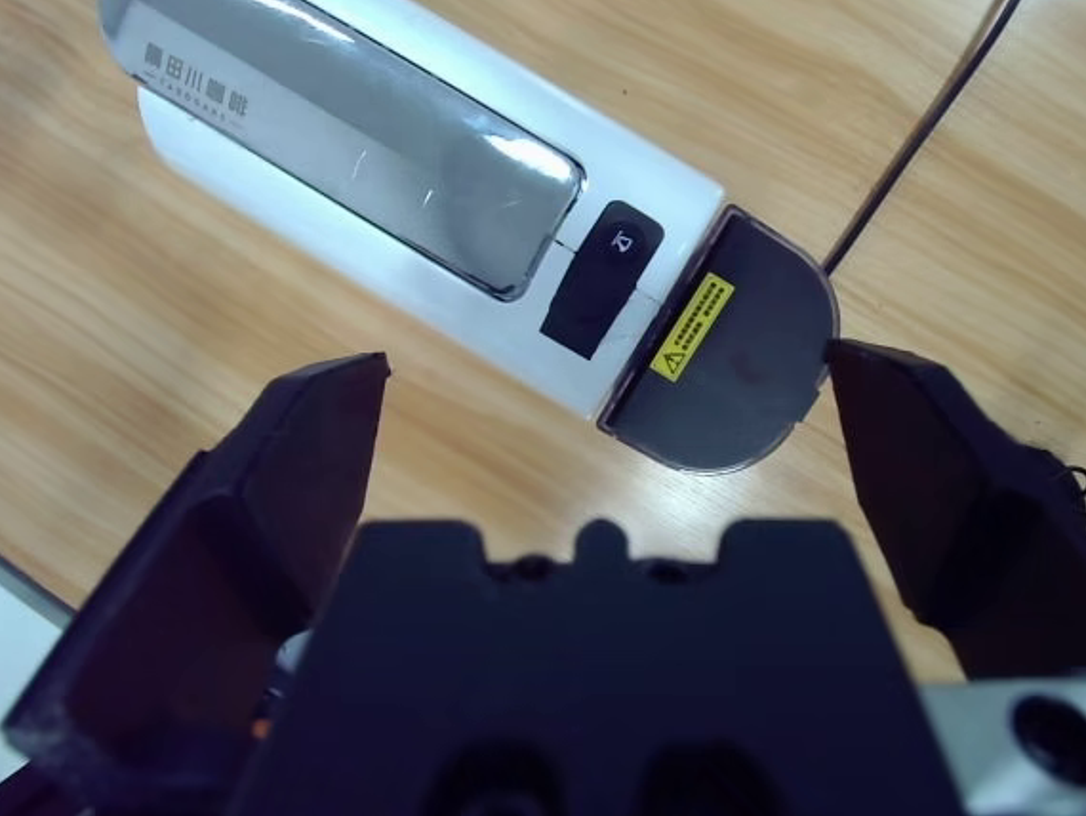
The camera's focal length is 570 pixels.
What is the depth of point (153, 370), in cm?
42.2
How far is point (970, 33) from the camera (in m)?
0.365
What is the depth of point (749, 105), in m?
0.379
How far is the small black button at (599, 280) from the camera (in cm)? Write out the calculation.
Actual size ≈ 4.7 cm
Edge pixels: (562, 343), (640, 212)
Size in pixels = √((640 - 562)² + (343 - 212)²) = 152 px
Distance from the camera = focal length × actual size / size in pixels = 570 × 4.7 / 152 = 17.6 cm
